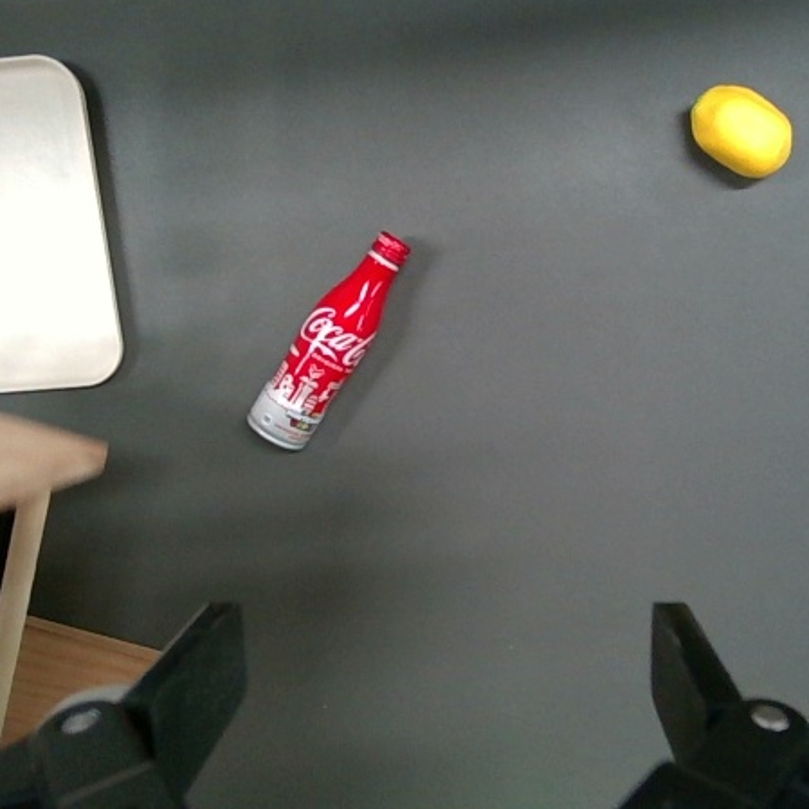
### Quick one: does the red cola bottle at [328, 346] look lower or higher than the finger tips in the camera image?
In the camera image, the red cola bottle at [328, 346] appears higher than the finger tips.

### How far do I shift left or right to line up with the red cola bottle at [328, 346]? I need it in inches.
That's 4.3 inches to the left.

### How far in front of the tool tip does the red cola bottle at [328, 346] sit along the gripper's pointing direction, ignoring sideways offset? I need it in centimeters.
Looks like 38.0 centimeters.

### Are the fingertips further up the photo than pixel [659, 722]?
Yes.

